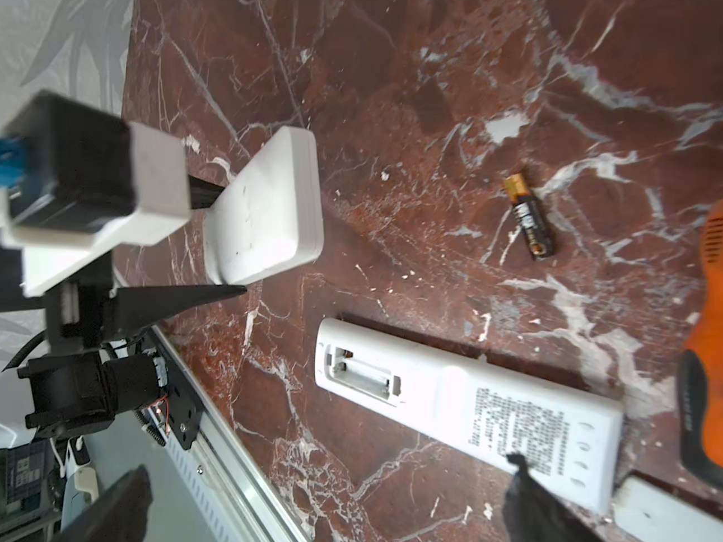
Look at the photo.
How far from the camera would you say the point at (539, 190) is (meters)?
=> approx. 0.207 meters
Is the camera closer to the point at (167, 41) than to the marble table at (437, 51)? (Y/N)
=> N
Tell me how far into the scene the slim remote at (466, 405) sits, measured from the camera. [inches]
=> approx. 8.4 inches
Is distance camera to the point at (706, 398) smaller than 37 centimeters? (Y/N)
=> Y
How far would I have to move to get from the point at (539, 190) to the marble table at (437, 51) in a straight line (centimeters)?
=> approx. 10.1 centimeters
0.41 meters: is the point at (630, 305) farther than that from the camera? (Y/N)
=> N
